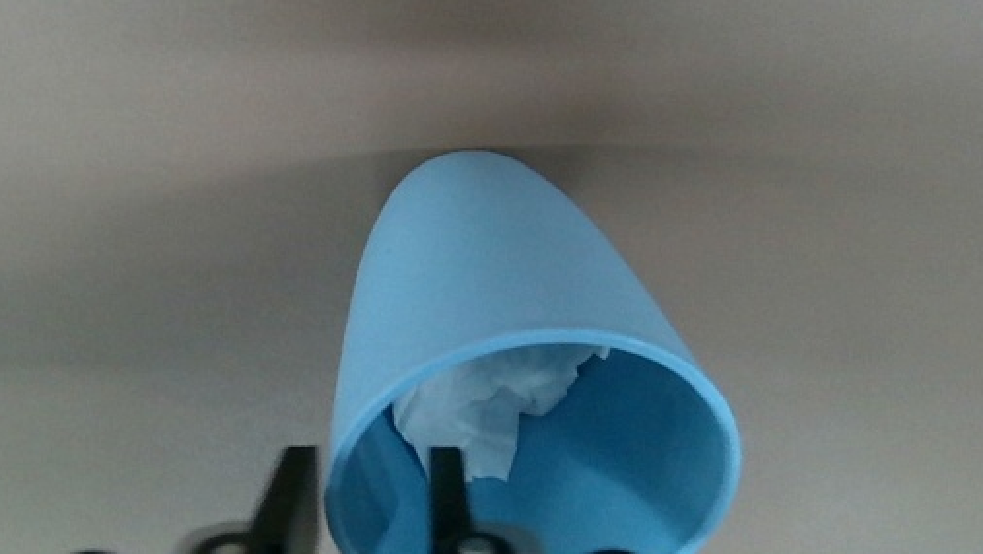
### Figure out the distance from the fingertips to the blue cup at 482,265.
Around 55 millimetres, I'd say.

